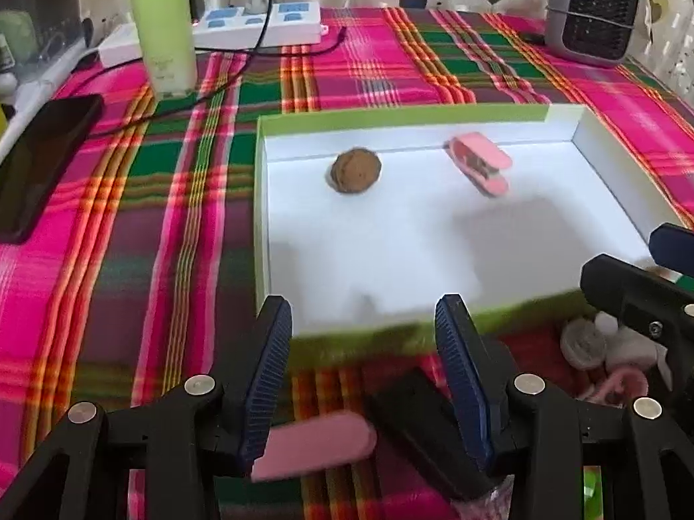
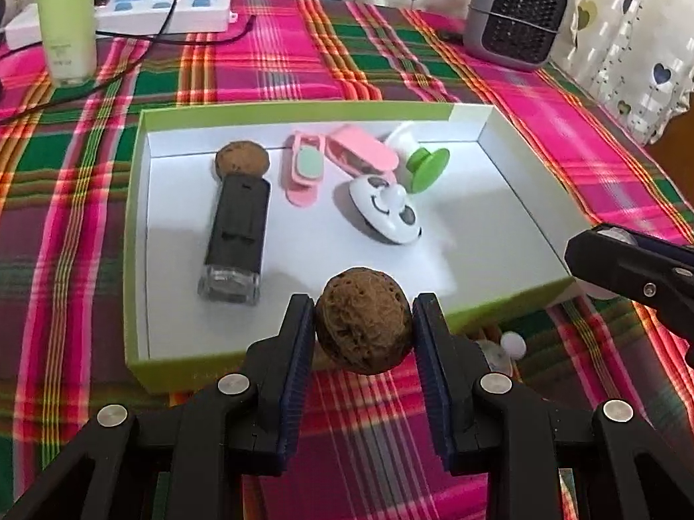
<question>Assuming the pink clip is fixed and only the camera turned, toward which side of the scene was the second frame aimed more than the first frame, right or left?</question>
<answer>right</answer>
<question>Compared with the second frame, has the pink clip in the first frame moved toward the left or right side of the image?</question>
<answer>right</answer>
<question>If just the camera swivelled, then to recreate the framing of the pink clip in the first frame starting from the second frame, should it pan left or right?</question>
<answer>left</answer>
